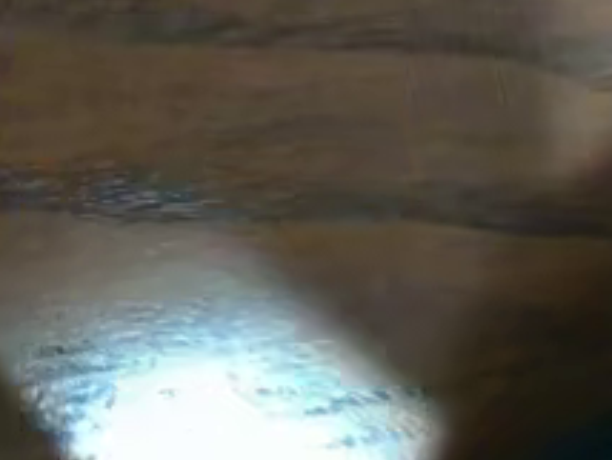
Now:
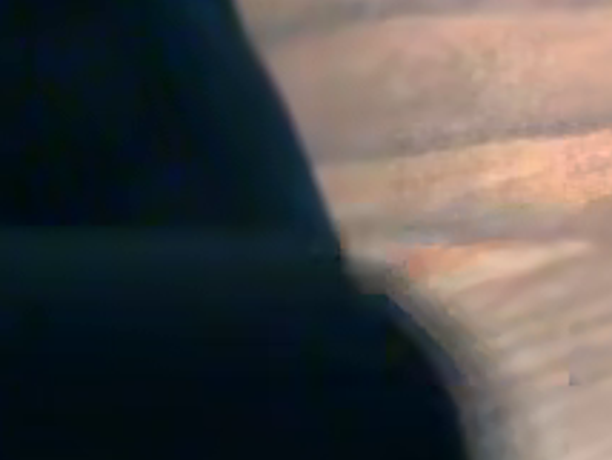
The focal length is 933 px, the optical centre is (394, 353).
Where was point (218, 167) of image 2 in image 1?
out of view
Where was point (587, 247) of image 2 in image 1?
out of view
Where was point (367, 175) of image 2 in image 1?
out of view
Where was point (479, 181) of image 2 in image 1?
out of view
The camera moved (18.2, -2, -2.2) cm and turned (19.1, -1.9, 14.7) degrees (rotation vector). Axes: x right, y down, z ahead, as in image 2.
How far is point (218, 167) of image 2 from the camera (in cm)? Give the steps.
In image 1: out of view, so can't triangulate
Depth by eye ≈ 15.3 cm
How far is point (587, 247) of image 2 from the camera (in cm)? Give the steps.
In image 1: out of view, so can't triangulate
Depth by eye ≈ 18.9 cm
